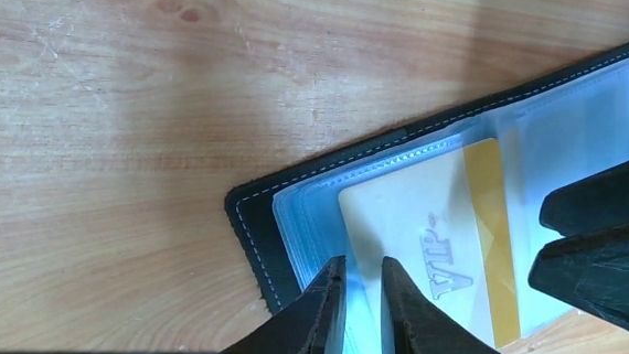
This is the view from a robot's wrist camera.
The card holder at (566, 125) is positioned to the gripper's right.
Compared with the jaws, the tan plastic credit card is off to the right.
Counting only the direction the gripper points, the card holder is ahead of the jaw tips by 1.8 inches.
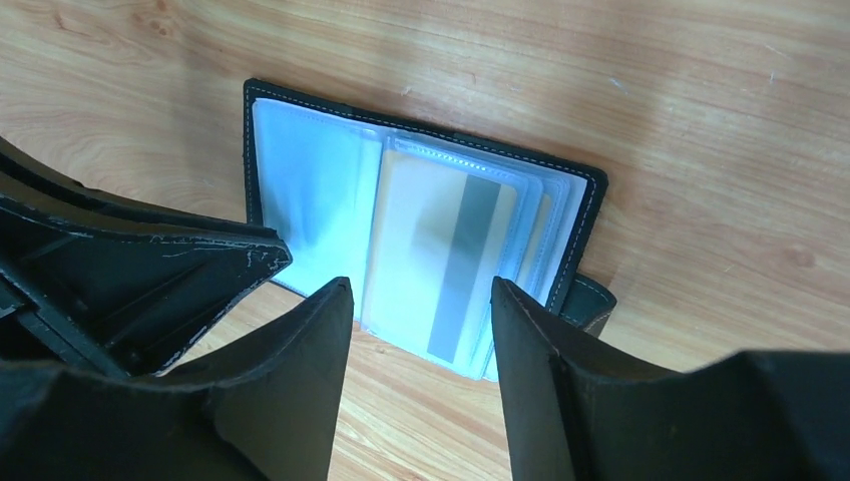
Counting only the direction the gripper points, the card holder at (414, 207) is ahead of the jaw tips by 1.6 inches.
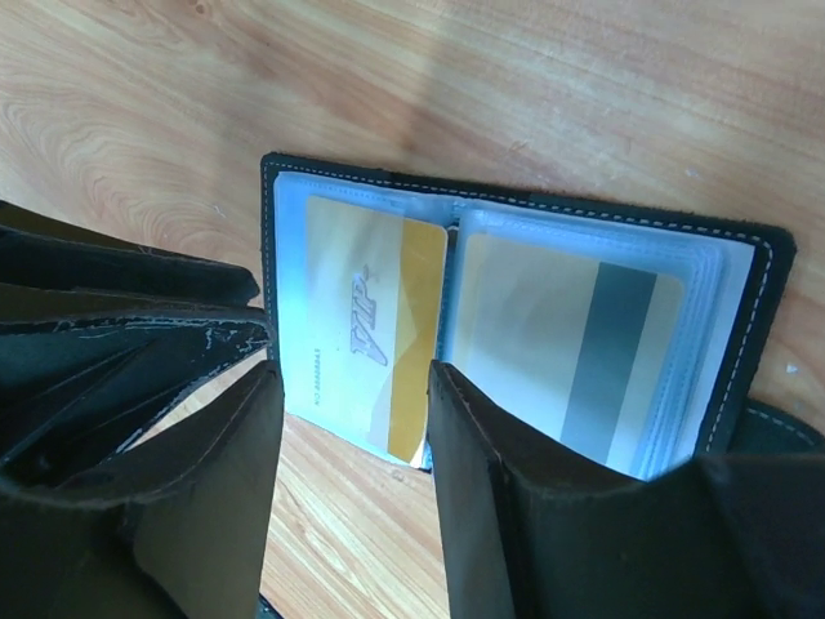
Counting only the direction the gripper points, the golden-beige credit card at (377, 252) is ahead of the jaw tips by 1.6 inches.
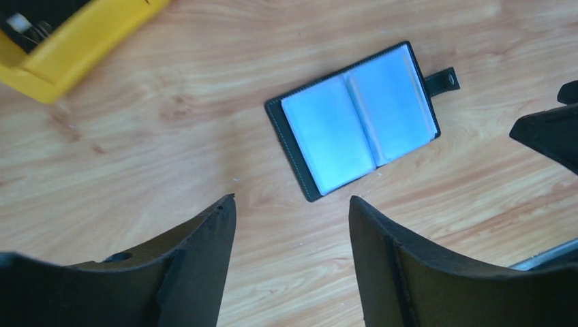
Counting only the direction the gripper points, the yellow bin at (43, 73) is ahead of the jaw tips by 3.6 inches.
